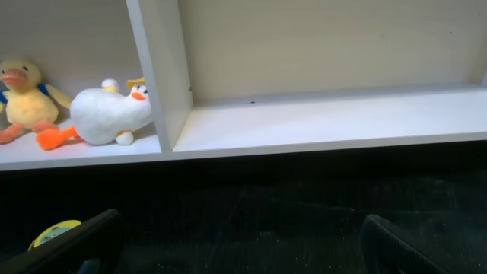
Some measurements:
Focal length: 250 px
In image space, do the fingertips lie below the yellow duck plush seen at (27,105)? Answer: Yes.
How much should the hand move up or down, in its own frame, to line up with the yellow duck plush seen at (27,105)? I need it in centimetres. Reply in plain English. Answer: The up/down move of the end effector in its own frame that lines it up with the yellow duck plush seen at (27,105) is 6.2 centimetres down.
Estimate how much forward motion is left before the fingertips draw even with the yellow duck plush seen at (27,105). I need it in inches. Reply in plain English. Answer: The approach depth from the fingertips to the yellow duck plush seen at (27,105) is about 11.2 inches.
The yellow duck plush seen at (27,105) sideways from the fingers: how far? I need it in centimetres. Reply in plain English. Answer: Relative to the jaws, the side-to-side position of the yellow duck plush seen at (27,105) is 34.0 centimetres left.
